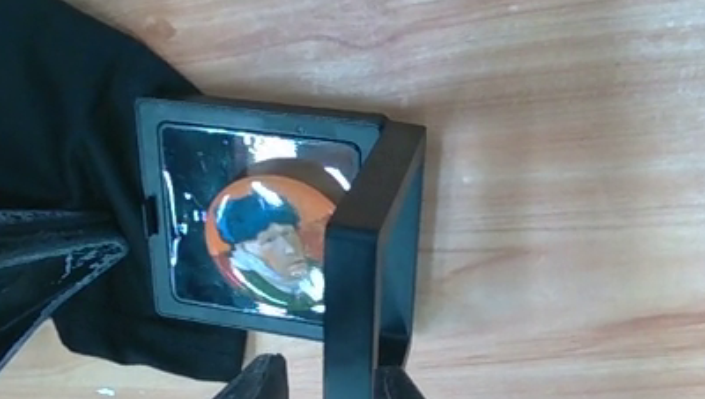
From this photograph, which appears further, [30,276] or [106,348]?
[106,348]

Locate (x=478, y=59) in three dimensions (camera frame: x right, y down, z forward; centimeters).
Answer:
(3.1, -3.4, 19.2)

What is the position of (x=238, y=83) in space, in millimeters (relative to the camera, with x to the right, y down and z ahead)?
(-32, -32, 215)

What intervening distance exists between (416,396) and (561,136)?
0.098 m

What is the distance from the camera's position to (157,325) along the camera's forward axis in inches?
9.64

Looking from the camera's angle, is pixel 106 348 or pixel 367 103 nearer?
pixel 367 103

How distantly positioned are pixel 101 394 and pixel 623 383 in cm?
18.8

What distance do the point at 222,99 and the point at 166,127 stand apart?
0.057 ft

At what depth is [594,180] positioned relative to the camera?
193mm

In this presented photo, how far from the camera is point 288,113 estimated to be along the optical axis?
0.202 metres

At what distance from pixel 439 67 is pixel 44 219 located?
12.0cm

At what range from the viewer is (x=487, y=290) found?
21.4cm

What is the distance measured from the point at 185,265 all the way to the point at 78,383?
9.5 centimetres

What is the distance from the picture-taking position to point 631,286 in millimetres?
200

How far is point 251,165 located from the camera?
8.18 inches

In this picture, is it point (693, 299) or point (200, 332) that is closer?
point (693, 299)

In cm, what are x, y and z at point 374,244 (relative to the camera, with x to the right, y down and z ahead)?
(0.4, 0.9, 14.0)

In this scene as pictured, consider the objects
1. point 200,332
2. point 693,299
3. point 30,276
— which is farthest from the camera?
point 200,332

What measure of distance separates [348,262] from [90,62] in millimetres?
115

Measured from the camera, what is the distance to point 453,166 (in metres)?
0.204

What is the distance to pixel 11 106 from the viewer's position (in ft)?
0.702

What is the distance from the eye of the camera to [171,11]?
0.214m

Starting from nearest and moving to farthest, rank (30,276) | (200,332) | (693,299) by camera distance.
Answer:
1. (693,299)
2. (30,276)
3. (200,332)
